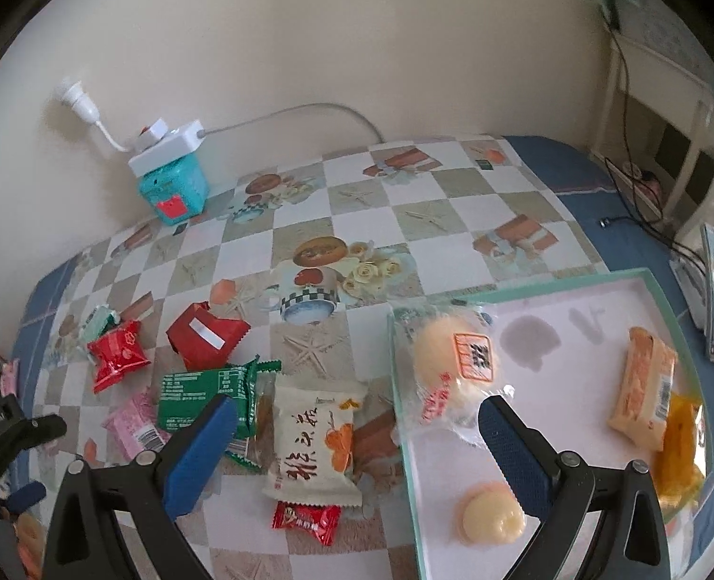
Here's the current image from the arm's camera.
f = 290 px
The surface at (x=436, y=347) is how far from the surface at (x=501, y=484) in cm? Number only. -> 10.6
Which is at a greater distance from the camera, the surface at (x=270, y=368) or the surface at (x=396, y=72)? -> surface at (x=396, y=72)
quick q: the surface at (x=144, y=212) under 70 cm from the cam? -> yes
distance from camera to the surface at (x=404, y=292) in cm? Number only. -> 24.1
Q: distance between the surface at (x=396, y=72) and the surface at (x=144, y=212) in cm? Number only. -> 45.8
please estimate depth for the surface at (x=436, y=347)
Answer in cm. Number only. -> 15.8
